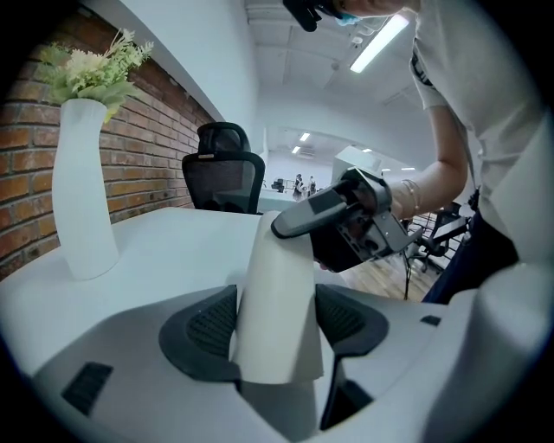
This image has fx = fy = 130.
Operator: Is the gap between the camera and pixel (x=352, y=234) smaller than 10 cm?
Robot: no
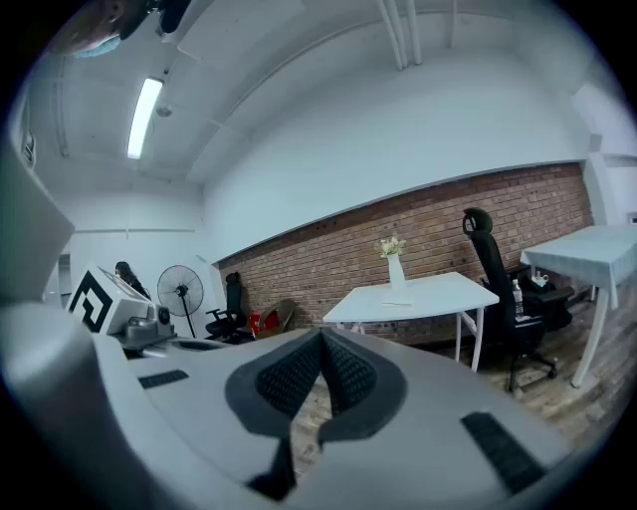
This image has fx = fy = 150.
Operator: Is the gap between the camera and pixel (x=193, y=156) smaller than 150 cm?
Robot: no
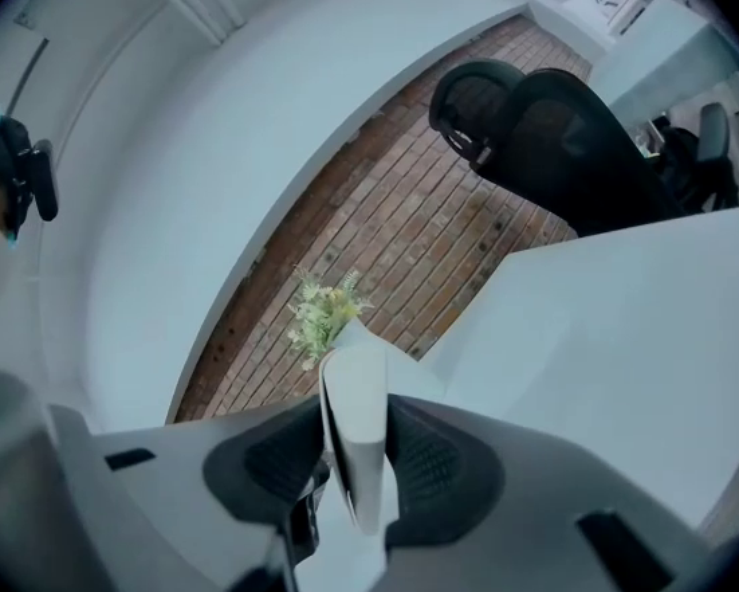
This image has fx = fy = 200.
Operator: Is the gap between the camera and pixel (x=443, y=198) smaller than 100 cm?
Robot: yes
